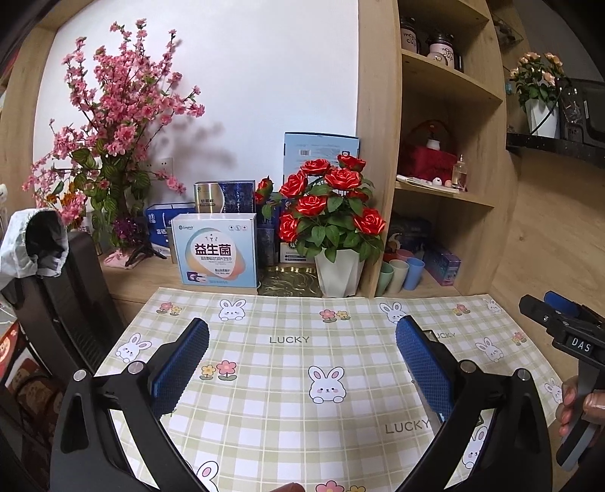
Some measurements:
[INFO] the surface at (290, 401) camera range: 14.4 in
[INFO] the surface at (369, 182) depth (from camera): 22.6 in
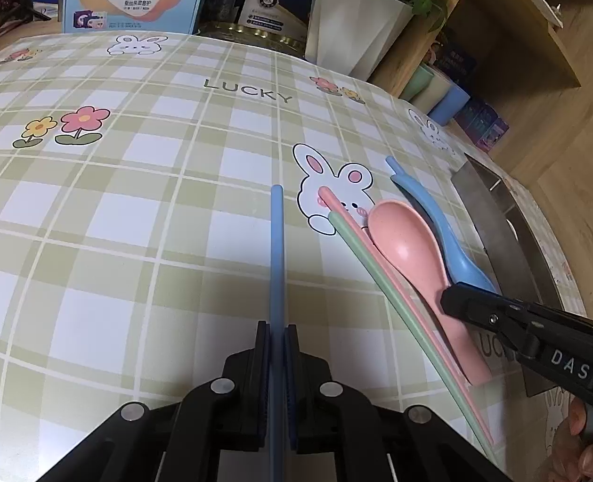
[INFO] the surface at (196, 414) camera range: 2.4 in
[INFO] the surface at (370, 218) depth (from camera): 7.6 in
